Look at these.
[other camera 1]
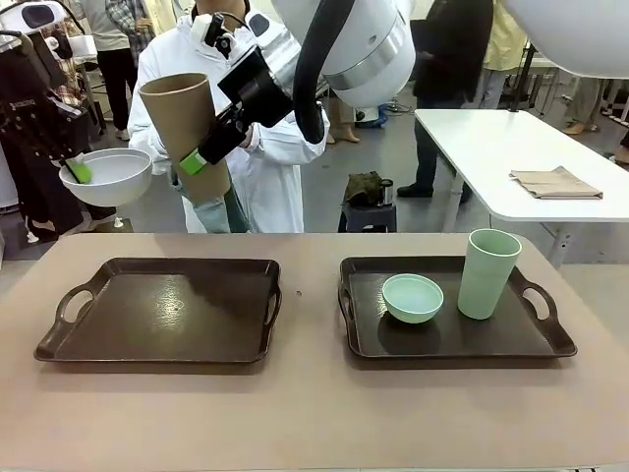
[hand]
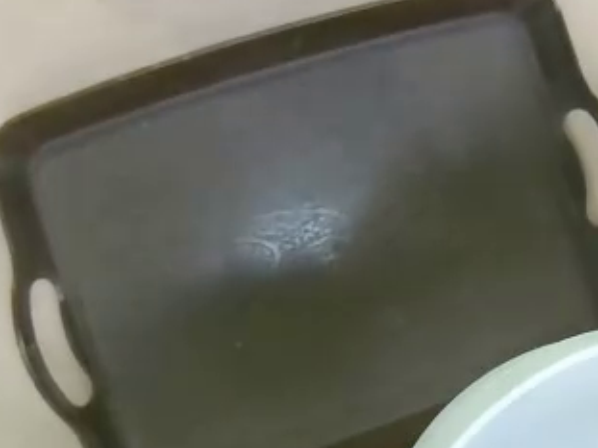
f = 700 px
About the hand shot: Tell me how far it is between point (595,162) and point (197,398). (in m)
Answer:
0.349 m
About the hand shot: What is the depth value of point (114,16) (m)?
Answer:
0.435 m
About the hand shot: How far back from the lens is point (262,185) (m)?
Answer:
0.454 m
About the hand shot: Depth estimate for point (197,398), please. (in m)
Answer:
0.447 m
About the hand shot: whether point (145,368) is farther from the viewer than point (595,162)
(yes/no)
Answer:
No
